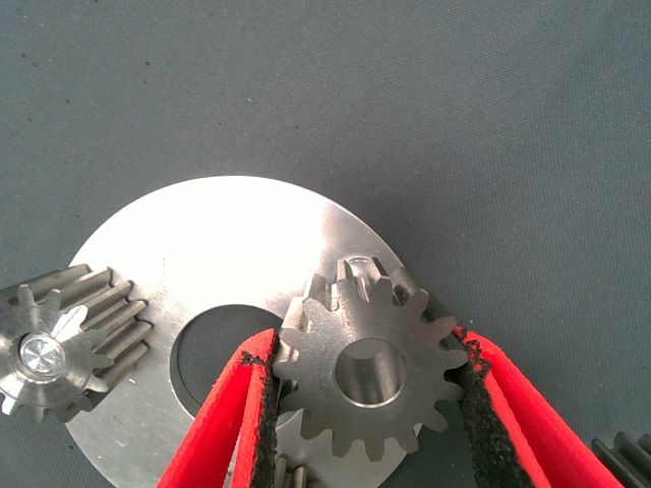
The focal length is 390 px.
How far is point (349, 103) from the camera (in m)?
0.131
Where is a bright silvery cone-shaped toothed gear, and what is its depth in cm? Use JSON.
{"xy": [371, 388], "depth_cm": 8.6}
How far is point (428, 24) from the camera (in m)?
0.127
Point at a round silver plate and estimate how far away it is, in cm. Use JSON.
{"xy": [201, 244], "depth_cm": 13.0}
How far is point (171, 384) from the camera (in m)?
0.140
